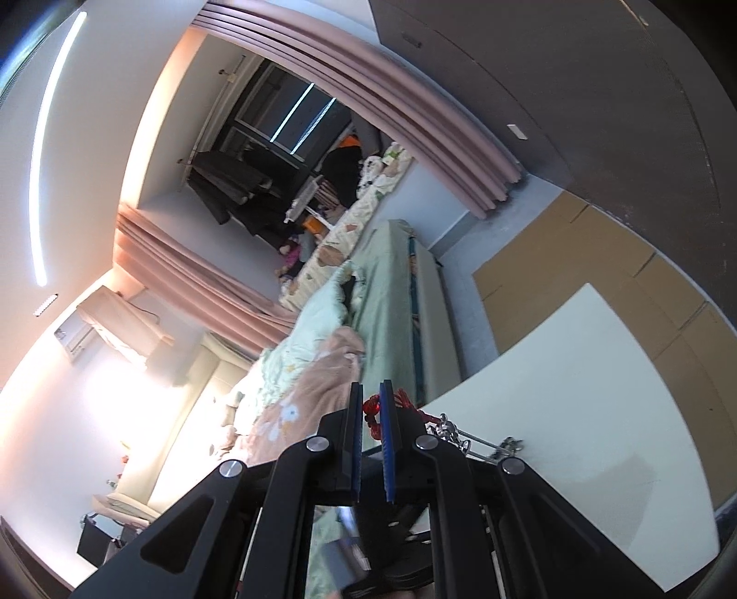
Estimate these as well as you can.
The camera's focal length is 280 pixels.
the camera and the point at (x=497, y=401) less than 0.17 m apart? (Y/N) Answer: N
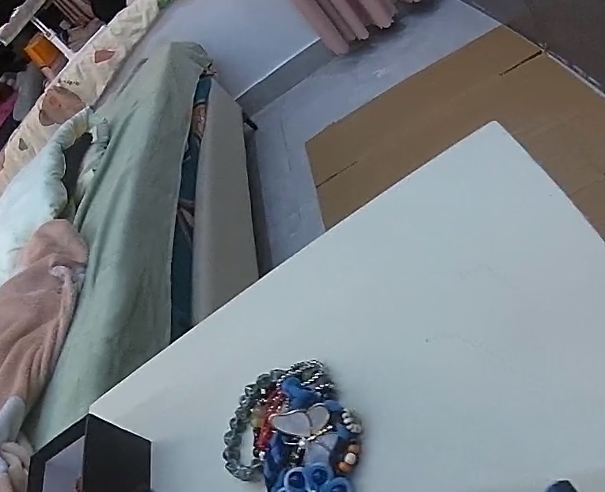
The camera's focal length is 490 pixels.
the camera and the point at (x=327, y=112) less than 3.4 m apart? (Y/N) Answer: Y
